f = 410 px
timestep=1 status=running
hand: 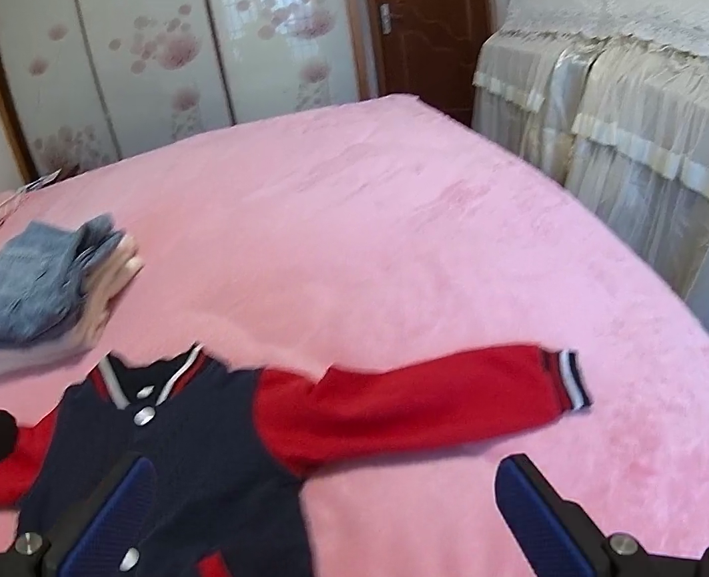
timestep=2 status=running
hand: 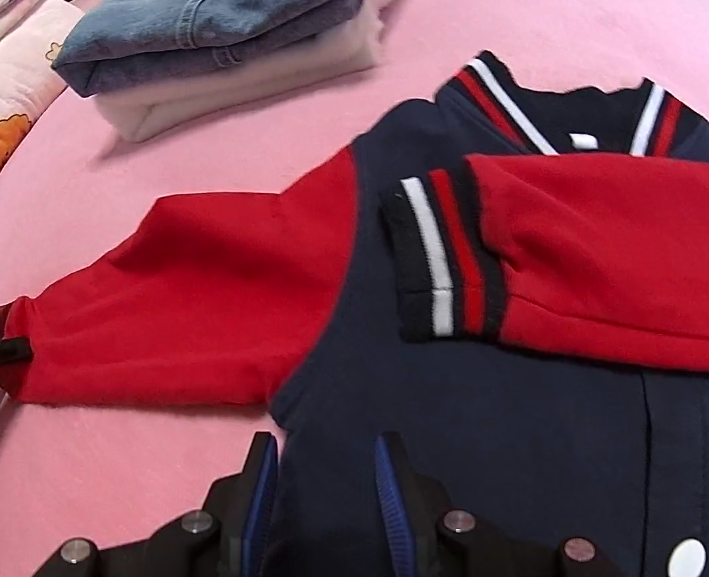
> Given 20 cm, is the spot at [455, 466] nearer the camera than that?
Yes
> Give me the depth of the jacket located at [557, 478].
11.2 cm
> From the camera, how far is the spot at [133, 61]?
25.7 cm
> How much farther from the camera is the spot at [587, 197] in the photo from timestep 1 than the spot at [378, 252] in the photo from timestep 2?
94.8 cm
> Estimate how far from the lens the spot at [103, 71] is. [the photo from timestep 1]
168.9 cm
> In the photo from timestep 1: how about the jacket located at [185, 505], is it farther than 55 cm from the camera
No
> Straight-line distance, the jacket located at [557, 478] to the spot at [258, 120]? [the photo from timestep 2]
27.7 cm
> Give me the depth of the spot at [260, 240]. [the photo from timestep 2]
18.0 cm
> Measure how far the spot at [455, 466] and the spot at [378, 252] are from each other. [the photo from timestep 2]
8.9 cm
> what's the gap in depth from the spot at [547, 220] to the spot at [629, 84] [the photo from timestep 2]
5.5 cm
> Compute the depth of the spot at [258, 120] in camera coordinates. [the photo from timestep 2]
27.1 cm
